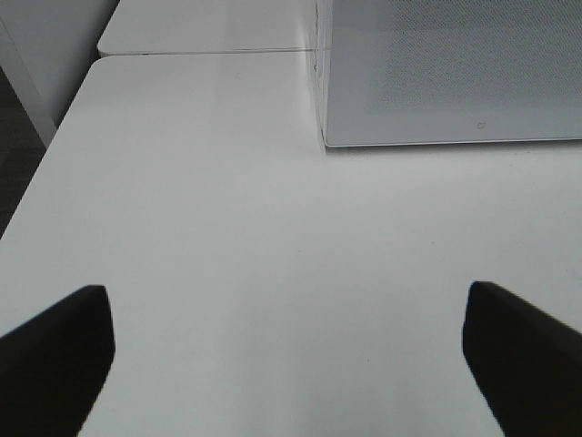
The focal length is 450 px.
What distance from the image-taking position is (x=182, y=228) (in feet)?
1.359

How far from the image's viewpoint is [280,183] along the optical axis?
0.447m

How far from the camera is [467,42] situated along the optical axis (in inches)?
14.53

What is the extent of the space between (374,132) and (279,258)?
0.506ft

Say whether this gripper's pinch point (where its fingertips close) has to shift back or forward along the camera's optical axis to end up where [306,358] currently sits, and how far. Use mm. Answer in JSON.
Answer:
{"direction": "forward", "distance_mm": 206}

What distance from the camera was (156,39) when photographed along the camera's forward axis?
25.51 inches

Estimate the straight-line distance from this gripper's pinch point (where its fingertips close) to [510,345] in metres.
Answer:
0.053

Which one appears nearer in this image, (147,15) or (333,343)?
(333,343)

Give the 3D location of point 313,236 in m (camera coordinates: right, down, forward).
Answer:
(0.021, 0.034, 0.401)

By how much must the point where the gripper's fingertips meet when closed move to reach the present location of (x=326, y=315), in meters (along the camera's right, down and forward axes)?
(0.029, 0.059, 0.228)

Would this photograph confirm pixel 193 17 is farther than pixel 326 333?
Yes

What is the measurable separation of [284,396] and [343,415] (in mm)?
41

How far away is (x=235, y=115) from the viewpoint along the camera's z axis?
1.716 feet

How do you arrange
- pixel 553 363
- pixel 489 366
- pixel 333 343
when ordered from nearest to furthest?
pixel 553 363 → pixel 489 366 → pixel 333 343

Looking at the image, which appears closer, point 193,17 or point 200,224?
point 200,224

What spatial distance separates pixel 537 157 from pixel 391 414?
0.295 metres

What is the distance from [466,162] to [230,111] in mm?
267

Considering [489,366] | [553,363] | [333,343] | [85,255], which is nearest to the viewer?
[553,363]

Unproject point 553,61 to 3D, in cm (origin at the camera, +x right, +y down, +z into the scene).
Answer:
(22.4, -11.6, 38.4)

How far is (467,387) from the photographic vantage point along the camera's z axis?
308 mm

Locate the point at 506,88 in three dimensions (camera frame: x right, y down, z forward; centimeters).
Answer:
(19.3, -9.8, 40.4)

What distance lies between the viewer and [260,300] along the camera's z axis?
36.0 cm

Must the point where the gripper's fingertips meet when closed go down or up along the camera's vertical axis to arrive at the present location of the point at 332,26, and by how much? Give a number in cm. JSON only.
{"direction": "up", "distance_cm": 17.1}

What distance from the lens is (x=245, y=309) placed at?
1.164 feet

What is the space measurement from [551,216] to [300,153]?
0.240 meters

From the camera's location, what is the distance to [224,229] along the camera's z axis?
410 millimetres

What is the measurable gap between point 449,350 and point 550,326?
254mm
